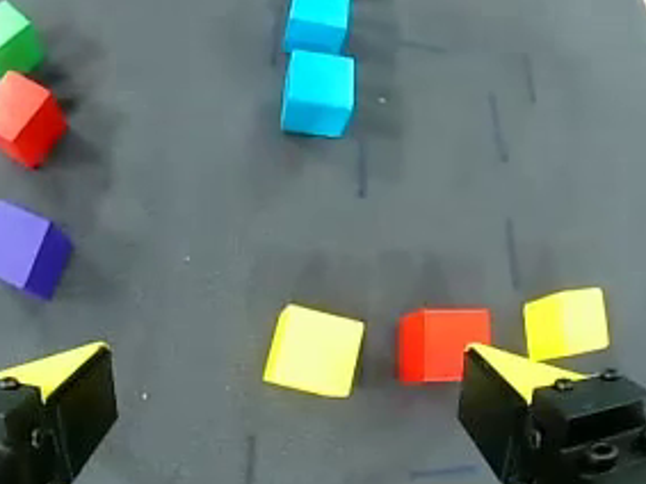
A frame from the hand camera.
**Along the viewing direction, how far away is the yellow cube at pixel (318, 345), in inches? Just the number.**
6.8

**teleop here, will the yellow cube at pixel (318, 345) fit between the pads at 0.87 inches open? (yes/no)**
No.

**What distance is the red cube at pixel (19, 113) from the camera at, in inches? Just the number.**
7.4

